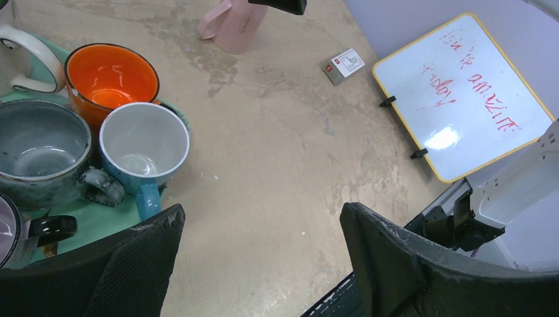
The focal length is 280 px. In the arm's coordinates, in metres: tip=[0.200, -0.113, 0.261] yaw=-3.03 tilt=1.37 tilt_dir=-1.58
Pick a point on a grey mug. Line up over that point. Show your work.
Grey mug: pixel (49, 177)
Where the gripper would land: (172, 269)
Offset right in the image: about -0.128 m
Offset up in the image: about 0.053 m
Image right, in the arm's axes = (cos(yaw), sin(yaw)) = (cos(-3.03), sin(-3.03)) = (-0.994, -0.111)
Image up, in the arm's axes = (-sin(yaw), cos(yaw)) = (0.111, -0.994)
Move = offset right * image right + offset up * image up = -0.128 * (-0.994, -0.111) + 0.053 * (0.111, -0.994) = (0.133, -0.038) m
New position = tip + move = (0.200, -0.113) + (0.133, -0.038) = (0.333, -0.151) m
Distance to move = sqrt(0.133^2 + (-0.038)^2) = 0.138 m
Already lined up (within 0.02 m)? 0.138 >= 0.02, so no
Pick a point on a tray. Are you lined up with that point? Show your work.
Tray: pixel (101, 220)
Where the gripper would land: (172, 269)
Offset right in the image: about -0.088 m
Offset up in the image: about 0.045 m
Image right, in the arm's axes = (cos(yaw), sin(yaw)) = (cos(-3.03), sin(-3.03)) = (-0.994, -0.111)
Image up, in the arm's axes = (-sin(yaw), cos(yaw)) = (0.111, -0.994)
Move = offset right * image right + offset up * image up = -0.088 * (-0.994, -0.111) + 0.045 * (0.111, -0.994) = (0.092, -0.035) m
New position = tip + move = (0.200, -0.113) + (0.092, -0.035) = (0.292, -0.148) m
Distance to move = sqrt(0.092^2 + (-0.035)^2) = 0.098 m
Lined up (within 0.02 m)? 0.098 >= 0.02, so no
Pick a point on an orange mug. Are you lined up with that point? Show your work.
Orange mug: pixel (111, 76)
Where the gripper would land: (172, 269)
Offset right in the image: about -0.120 m
Offset up in the image: about 0.203 m
Image right, in the arm's axes = (cos(yaw), sin(yaw)) = (cos(-3.03), sin(-3.03)) = (-0.994, -0.111)
Image up, in the arm's axes = (-sin(yaw), cos(yaw)) = (0.111, -0.994)
Move = offset right * image right + offset up * image up = -0.120 * (-0.994, -0.111) + 0.203 * (0.111, -0.994) = (0.142, -0.188) m
New position = tip + move = (0.200, -0.113) + (0.142, -0.188) = (0.342, -0.301) m
Distance to move = sqrt(0.142^2 + (-0.188)^2) = 0.236 m
Lined up (within 0.02 m)? 0.236 >= 0.02, so no
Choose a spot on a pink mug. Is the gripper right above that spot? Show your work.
Pink mug: pixel (229, 24)
Where the gripper would land: (172, 269)
Offset right in the image: about 0.010 m
Offset up in the image: about 0.385 m
Image right, in the arm's axes = (cos(yaw), sin(yaw)) = (cos(-3.03), sin(-3.03)) = (-0.994, -0.111)
Image up, in the arm's axes = (-sin(yaw), cos(yaw)) = (0.111, -0.994)
Move = offset right * image right + offset up * image up = 0.010 * (-0.994, -0.111) + 0.385 * (0.111, -0.994) = (0.033, -0.384) m
New position = tip + move = (0.200, -0.113) + (0.033, -0.384) = (0.233, -0.497) m
Distance to move = sqrt(0.033^2 + (-0.384)^2) = 0.385 m
Lined up (within 0.02 m)? 0.385 >= 0.02, so no
